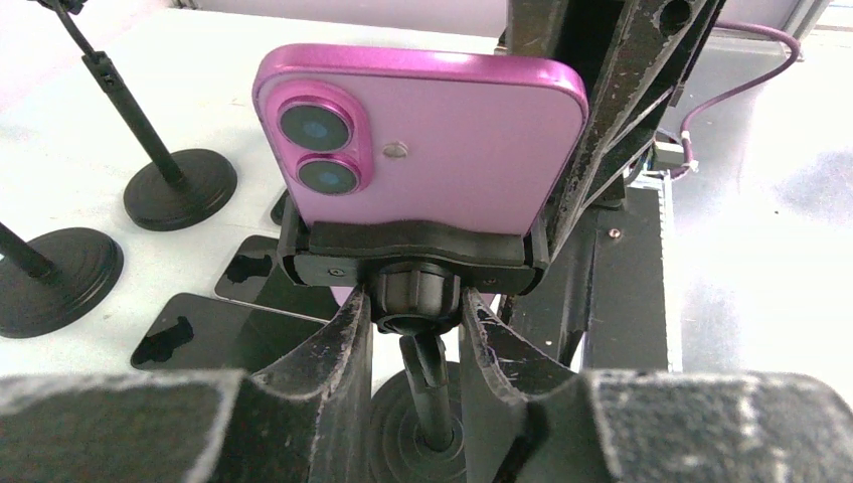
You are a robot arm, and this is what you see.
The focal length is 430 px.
With x growing to the right, is centre_x minus the stand at column 60, row 272's x less than zero?
no
Measuring x from the photo's centre, increasing to the right, is the stand at column 60, row 272's horizontal error negative or positive?
negative
